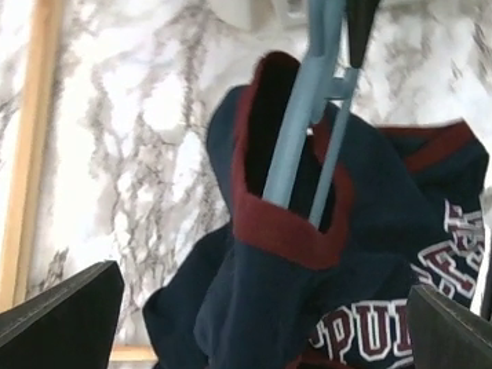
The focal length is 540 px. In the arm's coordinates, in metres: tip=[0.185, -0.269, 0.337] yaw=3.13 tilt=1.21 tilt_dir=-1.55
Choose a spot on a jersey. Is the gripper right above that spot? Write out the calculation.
Jersey: at (276, 327)
Going straight down, the gripper lands at: (277, 330)
Error right in the picture ~ -0.001 m
Error up in the picture ~ 0.001 m
Picture right, in the arm's axes = (cos(yaw), sin(yaw)) = (cos(3.13), sin(3.13)) = (-1.000, 0.012)
Picture up, in the arm's axes = (-sin(yaw), cos(yaw)) = (-0.012, -1.000)
Move = error right * picture right + error up * picture up = -0.001 * (-1.000, 0.012) + 0.001 * (-0.012, -1.000) = (0.001, -0.001) m
New position = tip + move = (0.185, -0.269) + (0.001, -0.001) = (0.186, -0.270) m
Length of the move = sqrt(0.001**2 + (-0.001)**2) = 0.001 m
Lined up (within 0.02 m)? 0.001 < 0.02, so yes
